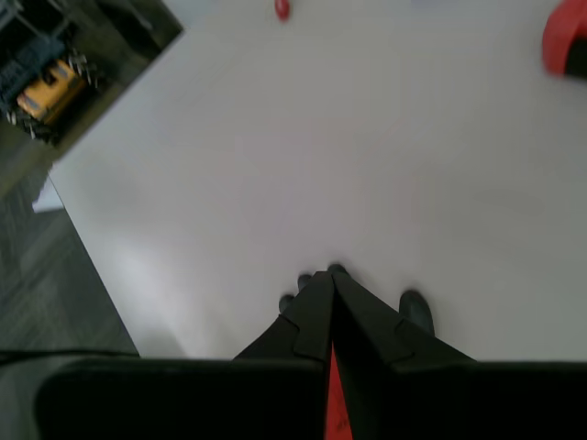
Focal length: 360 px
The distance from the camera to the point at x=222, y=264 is 0.443 m.
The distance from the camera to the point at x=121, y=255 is 0.517 m.
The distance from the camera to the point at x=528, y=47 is 0.377 m.
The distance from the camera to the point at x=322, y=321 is 0.072 m.
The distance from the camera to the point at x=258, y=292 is 0.408 m.
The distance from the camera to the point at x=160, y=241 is 0.499 m.
